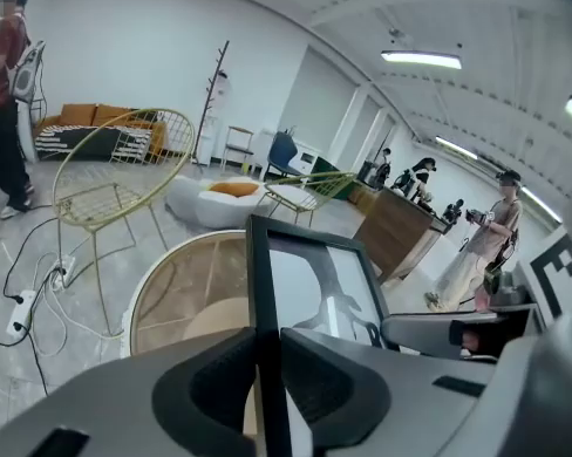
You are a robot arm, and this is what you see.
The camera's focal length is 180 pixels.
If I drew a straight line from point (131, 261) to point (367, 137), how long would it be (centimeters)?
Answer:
497.8
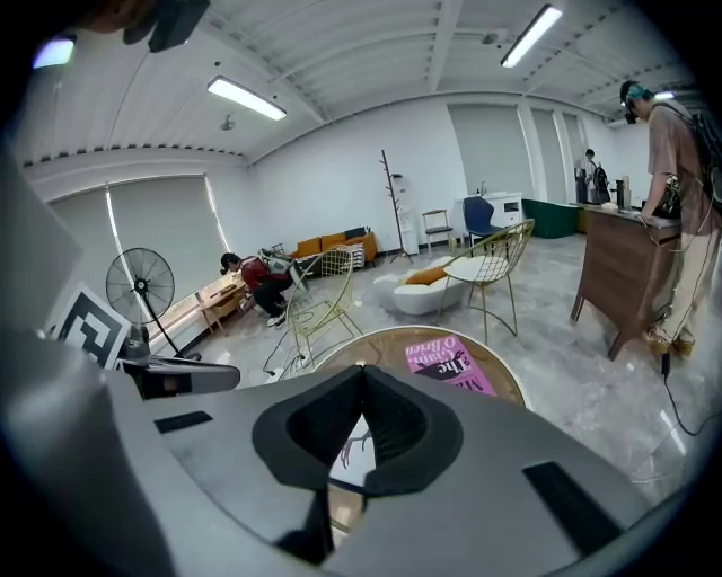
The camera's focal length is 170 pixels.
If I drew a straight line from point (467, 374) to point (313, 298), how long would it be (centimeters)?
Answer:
218.7
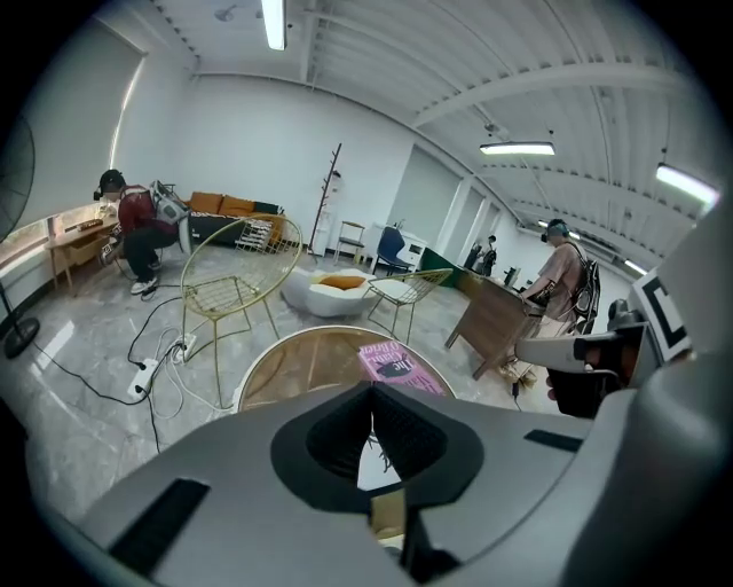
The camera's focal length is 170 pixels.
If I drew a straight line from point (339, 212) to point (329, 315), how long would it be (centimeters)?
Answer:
225.4
